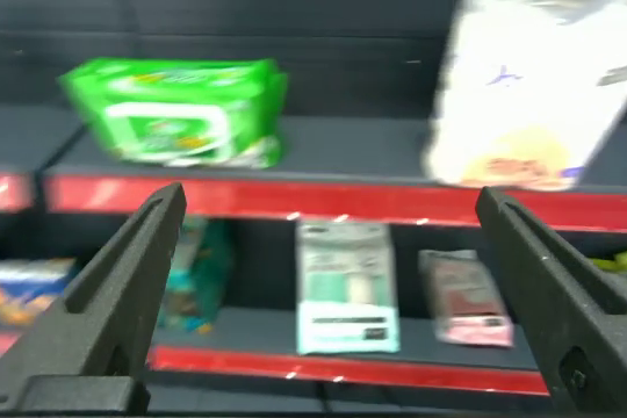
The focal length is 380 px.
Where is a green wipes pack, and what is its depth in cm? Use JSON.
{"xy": [182, 114], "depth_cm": 36.8}
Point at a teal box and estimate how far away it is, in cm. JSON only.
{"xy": [203, 253], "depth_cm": 64.2}
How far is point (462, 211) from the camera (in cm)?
40.5
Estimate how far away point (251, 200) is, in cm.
41.7
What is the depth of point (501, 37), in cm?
30.5
